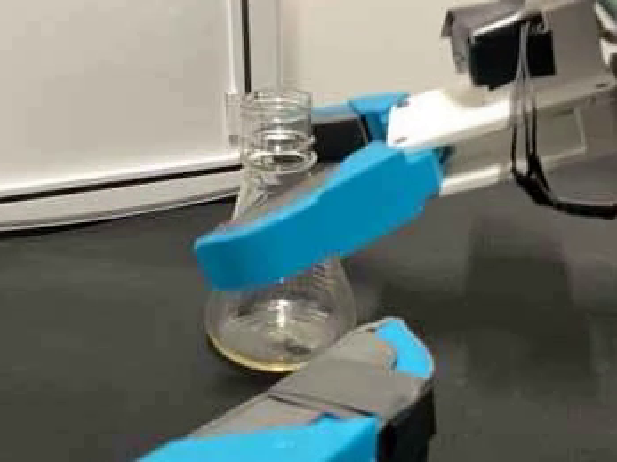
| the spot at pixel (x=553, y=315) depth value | 45 cm |
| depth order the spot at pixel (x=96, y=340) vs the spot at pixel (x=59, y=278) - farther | the spot at pixel (x=59, y=278) |
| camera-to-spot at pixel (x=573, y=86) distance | 35 cm |
